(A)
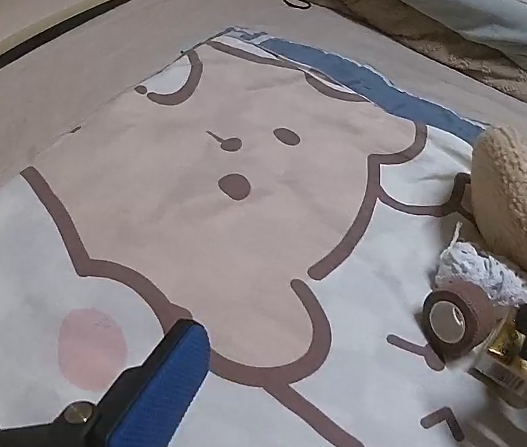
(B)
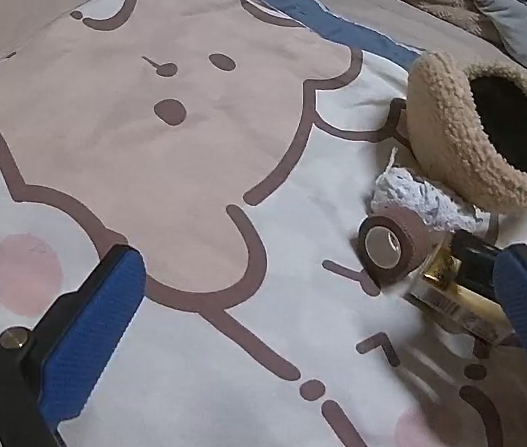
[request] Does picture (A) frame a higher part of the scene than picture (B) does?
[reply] yes
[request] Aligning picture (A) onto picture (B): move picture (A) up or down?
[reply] up
